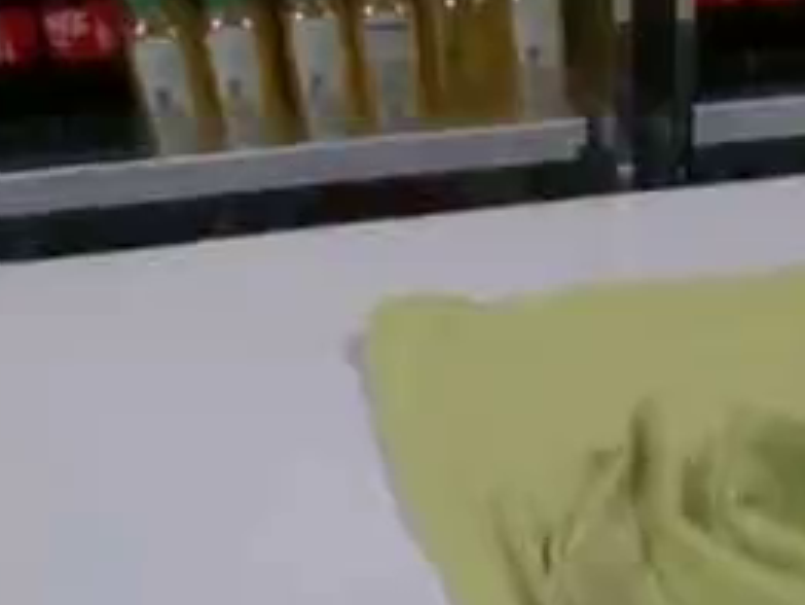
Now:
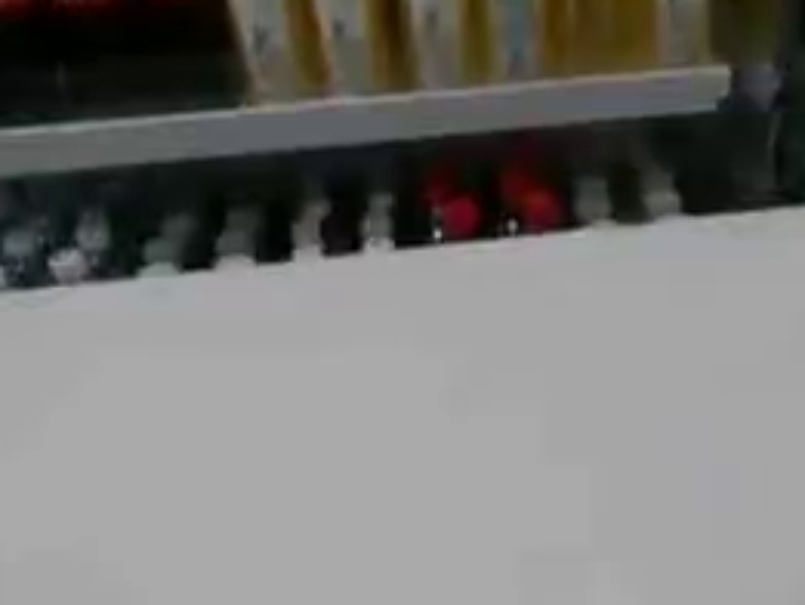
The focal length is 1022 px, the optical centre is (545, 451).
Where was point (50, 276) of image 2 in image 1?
out of view
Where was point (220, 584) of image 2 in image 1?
[86, 434]
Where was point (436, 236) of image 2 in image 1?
hidden
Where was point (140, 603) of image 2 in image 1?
[23, 446]
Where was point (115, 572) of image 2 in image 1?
[5, 430]
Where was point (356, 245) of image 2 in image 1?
hidden
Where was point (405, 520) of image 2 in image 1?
[233, 393]
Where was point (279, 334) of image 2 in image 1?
[150, 290]
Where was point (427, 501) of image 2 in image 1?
[252, 382]
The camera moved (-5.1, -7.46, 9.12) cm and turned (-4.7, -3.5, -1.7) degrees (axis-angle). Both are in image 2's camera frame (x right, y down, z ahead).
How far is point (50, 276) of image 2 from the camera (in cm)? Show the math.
Match in image 1: out of view, so can't triangulate
Depth by eye ≈ 95.5 cm
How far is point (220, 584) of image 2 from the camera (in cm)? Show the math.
Match in image 1: (86, 434)
Lens distortion: small
With the camera's turn undone = (86, 434) rotated by (4.7, 3.5, 1.7) degrees = (159, 339)
Shift in y = 339 - 584 = -245 px
Pixels from centre = 339 - 451 = -112 px
Depth = (focal length * move down - pixels from centre * move ahead) / shift = (1022 * (-7.46) - (-112) * 9.12) / (-245) = (-7624.12 - (-1021.44)) / (-245) = -6602.68 / (-245) = 26.9 cm
